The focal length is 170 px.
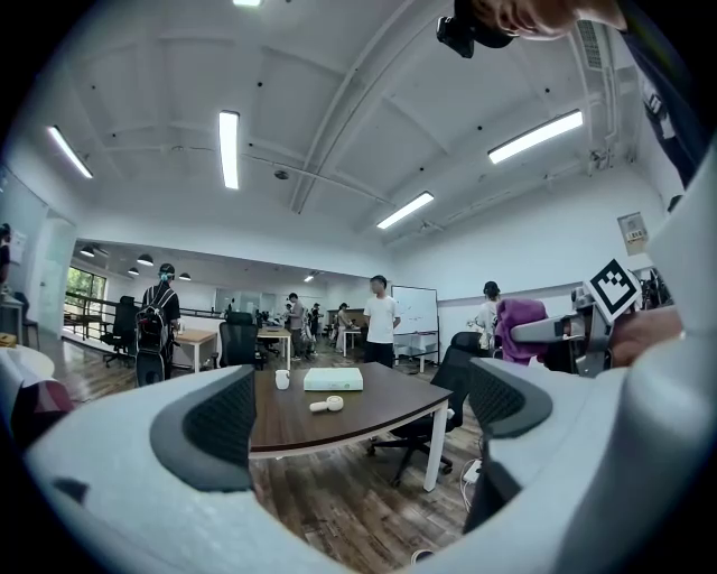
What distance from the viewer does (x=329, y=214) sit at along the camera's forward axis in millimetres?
3966

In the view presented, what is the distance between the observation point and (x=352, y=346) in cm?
537.0

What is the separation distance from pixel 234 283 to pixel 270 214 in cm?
279.7

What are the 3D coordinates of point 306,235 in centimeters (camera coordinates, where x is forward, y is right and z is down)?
(371.0, -134.0, -108.6)

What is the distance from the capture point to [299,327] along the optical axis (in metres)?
4.042

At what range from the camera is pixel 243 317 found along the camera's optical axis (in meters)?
2.047

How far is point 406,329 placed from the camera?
3.134m

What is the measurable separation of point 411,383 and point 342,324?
14.029 ft

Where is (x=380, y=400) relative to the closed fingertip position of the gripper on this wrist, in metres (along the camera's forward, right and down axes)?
(0.635, 0.071, 0.537)

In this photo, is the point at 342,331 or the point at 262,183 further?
the point at 342,331

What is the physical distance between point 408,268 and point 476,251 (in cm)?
185.0

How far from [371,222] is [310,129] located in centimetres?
237.7

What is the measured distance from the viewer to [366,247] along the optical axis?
14.773 ft

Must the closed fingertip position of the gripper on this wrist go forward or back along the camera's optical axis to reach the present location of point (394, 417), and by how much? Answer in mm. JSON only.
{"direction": "forward", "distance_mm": 483}

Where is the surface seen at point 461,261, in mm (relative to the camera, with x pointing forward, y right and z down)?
(3260, 2022, -446)

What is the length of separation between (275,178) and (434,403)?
3.947 metres

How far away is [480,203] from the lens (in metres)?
2.624

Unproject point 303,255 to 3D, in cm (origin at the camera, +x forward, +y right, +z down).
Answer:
(360.6, -136.7, -62.3)

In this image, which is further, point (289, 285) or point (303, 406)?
point (289, 285)

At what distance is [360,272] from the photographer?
4266 millimetres

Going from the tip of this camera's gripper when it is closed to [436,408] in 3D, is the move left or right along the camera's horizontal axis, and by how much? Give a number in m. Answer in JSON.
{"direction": "right", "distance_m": 0.362}

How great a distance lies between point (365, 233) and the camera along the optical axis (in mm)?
4553

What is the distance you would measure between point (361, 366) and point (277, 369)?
2.707 m

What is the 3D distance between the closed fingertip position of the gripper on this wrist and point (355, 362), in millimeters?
4295

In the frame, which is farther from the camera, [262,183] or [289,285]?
[289,285]

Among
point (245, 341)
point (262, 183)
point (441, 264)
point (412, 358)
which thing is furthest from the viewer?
point (412, 358)

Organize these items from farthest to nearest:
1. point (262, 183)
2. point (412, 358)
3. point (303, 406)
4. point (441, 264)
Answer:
point (412, 358), point (441, 264), point (262, 183), point (303, 406)
